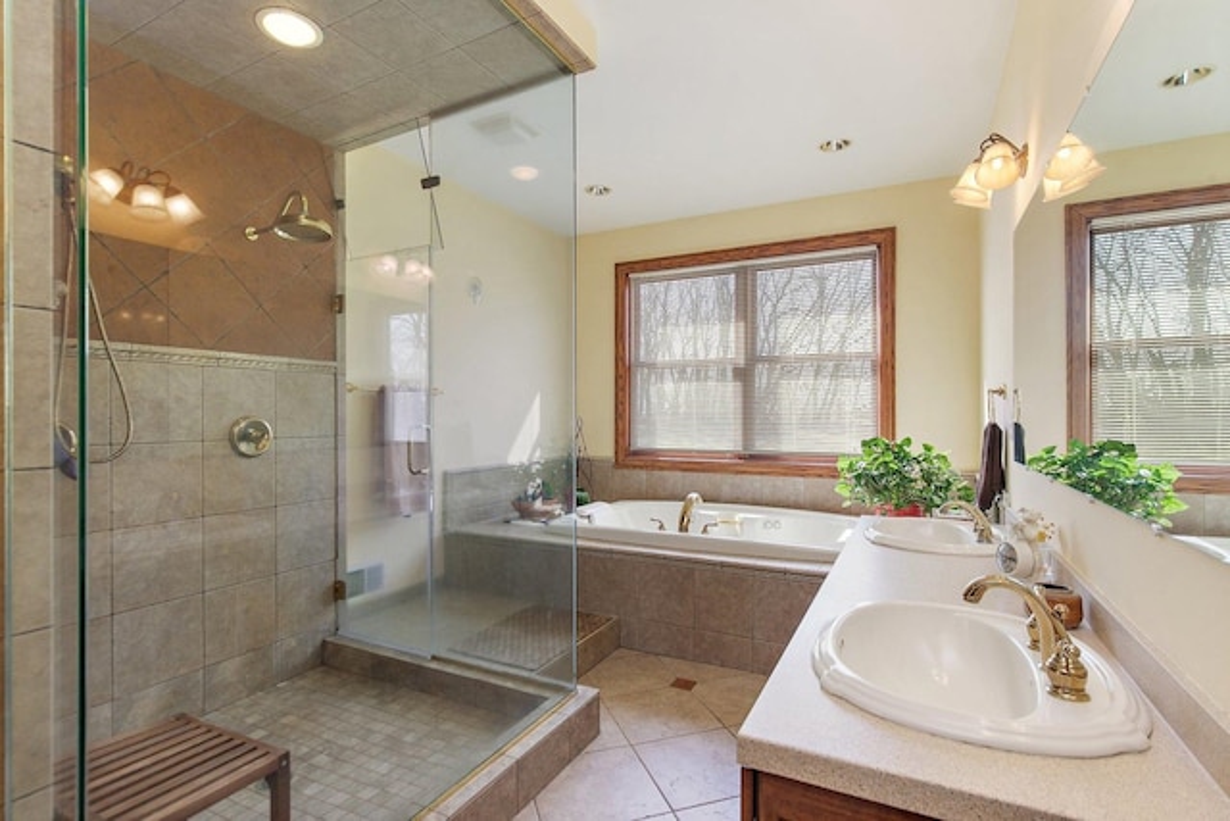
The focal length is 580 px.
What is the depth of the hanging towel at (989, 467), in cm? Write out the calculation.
Endpoints: (995, 422), (989, 511)
Physical size ~ 35.7 cm
Apparent size = sqrt((995 - 989)**2 + (511 - 422)**2) = 89 px
Distance from the camera = focal length * physical size / apparent size = 580 * 35.7 / 89 = 232.7 cm
